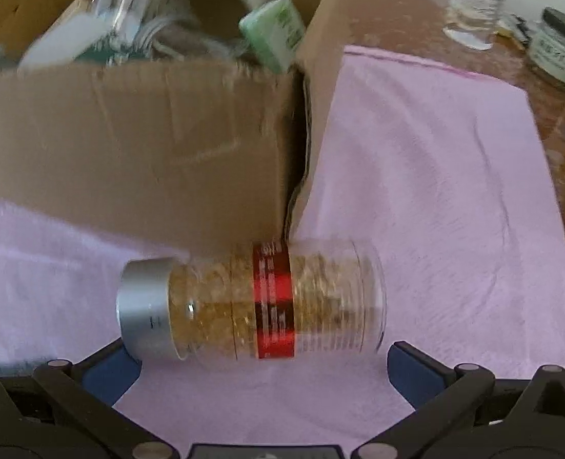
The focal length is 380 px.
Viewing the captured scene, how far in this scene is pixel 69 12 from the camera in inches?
9.66

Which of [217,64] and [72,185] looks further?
[72,185]

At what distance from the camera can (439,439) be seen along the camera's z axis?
6.0 cm

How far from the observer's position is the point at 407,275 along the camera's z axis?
0.175 meters

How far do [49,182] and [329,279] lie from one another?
0.131 metres

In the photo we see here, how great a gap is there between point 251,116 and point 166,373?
0.107 m

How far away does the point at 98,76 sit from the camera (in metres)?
0.096

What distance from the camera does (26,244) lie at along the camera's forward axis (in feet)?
0.579

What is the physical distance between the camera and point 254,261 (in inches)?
4.99

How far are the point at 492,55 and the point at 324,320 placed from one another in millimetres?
387

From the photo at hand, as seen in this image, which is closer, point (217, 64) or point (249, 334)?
point (217, 64)

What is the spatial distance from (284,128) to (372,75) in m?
0.211

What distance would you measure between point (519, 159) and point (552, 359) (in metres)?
0.149

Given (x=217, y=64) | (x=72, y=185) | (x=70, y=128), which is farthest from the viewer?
(x=72, y=185)

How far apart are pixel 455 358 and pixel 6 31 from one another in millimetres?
405

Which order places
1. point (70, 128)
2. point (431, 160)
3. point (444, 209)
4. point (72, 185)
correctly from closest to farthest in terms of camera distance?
point (70, 128) < point (72, 185) < point (444, 209) < point (431, 160)

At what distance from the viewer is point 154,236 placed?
170 mm

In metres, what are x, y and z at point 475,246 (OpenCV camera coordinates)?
(0.104, 0.008, 0.187)

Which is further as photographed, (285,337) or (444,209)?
(444,209)

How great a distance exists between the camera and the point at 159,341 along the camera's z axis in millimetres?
119

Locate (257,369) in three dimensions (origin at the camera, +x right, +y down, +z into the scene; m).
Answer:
(-0.010, 0.056, 0.147)

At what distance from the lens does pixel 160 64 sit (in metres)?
0.091

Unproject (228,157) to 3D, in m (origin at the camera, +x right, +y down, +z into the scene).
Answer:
(-0.016, -0.022, 0.114)
